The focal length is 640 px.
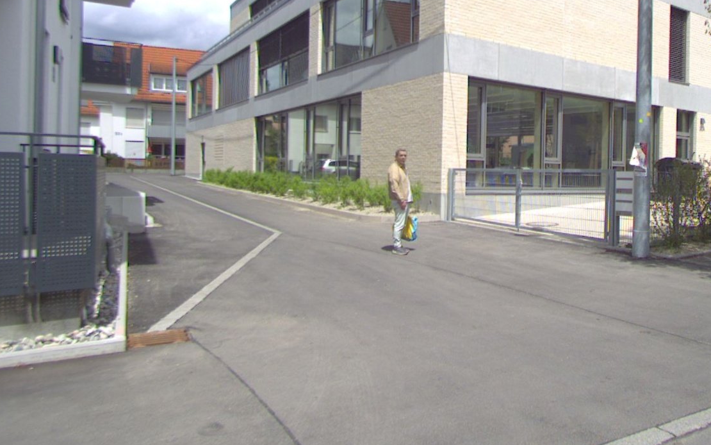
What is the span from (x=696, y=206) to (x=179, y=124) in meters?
54.1

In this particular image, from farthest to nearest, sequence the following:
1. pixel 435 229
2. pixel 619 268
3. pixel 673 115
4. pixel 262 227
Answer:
pixel 673 115
pixel 262 227
pixel 435 229
pixel 619 268

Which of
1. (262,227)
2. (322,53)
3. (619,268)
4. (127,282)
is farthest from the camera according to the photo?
(322,53)

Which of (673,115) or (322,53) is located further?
(322,53)

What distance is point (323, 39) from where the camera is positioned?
76.8 ft

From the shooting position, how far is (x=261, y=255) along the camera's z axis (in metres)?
10.4

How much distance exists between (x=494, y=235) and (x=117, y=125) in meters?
50.6

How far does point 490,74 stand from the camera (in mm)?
16272

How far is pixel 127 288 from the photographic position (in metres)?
7.32

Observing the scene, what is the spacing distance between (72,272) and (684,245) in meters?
8.80

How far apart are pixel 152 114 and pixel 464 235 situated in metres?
50.7

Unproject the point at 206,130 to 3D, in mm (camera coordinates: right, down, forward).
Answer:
(-9211, -5623, 41324)

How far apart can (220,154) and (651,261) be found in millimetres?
31407

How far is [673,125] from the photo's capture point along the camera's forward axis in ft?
69.2

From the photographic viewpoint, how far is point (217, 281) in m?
8.18

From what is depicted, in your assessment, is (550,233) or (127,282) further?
(550,233)

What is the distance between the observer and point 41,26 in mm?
8594

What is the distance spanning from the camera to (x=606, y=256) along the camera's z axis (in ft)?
31.3

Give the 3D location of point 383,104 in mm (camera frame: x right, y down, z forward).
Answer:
(843, -3352, 18652)

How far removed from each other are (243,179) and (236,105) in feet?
27.3

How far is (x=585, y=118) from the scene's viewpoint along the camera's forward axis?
78.4 feet

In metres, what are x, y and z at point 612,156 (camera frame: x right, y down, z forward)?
(8.37, -2.05, 19.73)

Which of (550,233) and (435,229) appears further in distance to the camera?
(435,229)
